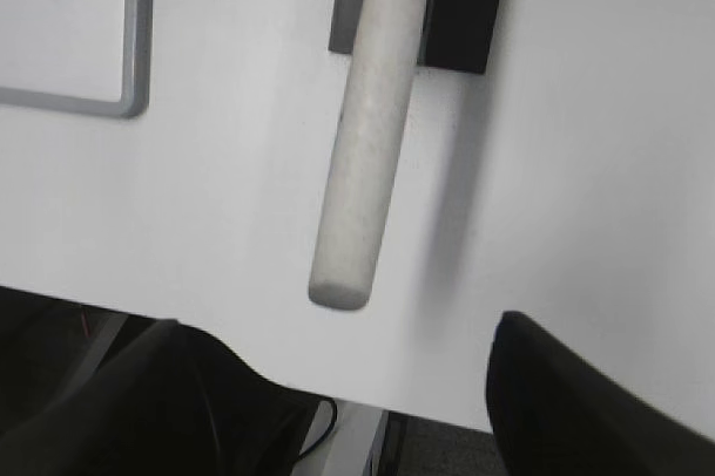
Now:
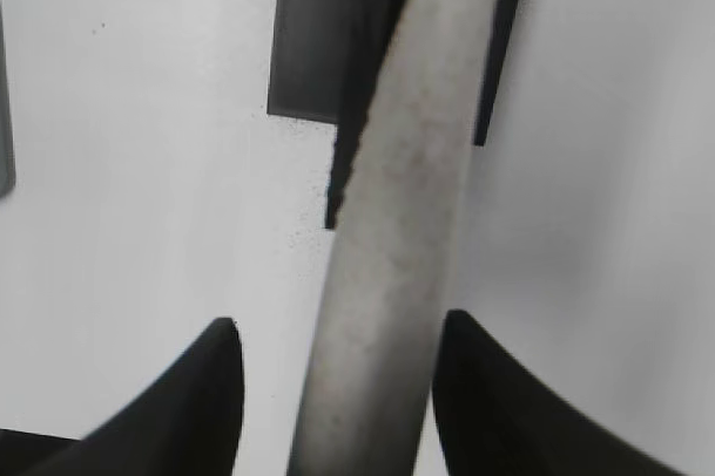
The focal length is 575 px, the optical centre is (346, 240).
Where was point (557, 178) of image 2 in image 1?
[542, 105]
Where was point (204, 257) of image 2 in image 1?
[276, 165]
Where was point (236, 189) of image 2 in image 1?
[303, 111]
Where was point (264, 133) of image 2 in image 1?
[326, 68]
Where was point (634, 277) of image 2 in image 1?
[607, 188]
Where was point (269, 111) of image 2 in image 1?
[330, 51]
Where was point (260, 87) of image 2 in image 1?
[325, 34]
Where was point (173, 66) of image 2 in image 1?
[266, 19]
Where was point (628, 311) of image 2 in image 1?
[604, 218]
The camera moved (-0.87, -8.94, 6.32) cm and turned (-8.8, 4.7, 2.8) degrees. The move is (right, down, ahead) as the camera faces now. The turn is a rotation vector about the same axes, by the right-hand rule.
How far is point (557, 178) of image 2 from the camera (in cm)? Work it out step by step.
Match in image 1: (542, 105)
Lens distortion: small
Corrected for the turn = (542, 105) rotated by (8.8, -4.7, -2.8) degrees = (490, 3)
Disparity in y = 3 - 178 = -175 px
Pixels from centre = 3 - 240 = -237 px
Depth = (focal length × move down - pixels from centre × move ahead) / disparity = (575 × (-8.94) - (-237) × 6.32) / (-175) = (-5140.5 - (-1497.84)) / (-175) = -3642.66 / (-175) = 20.8 cm
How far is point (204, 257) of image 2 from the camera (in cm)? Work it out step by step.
Match in image 1: (276, 165)
Lens distortion: small
Corrected for the turn = (276, 165) rotated by (8.8, -4.7, -2.8) degrees = (218, 76)
Disparity in y = 76 - 257 = -181 px
Pixels from centre = 76 - 240 = -164 px
Depth = (focal length × move down - pixels from centre × move ahead) / disparity = (575 × (-8.94) - (-164) × 6.32) / (-181) = (-5140.5 - (-1036.48)) / (-181) = -4104.02 / (-181) = 22.7 cm
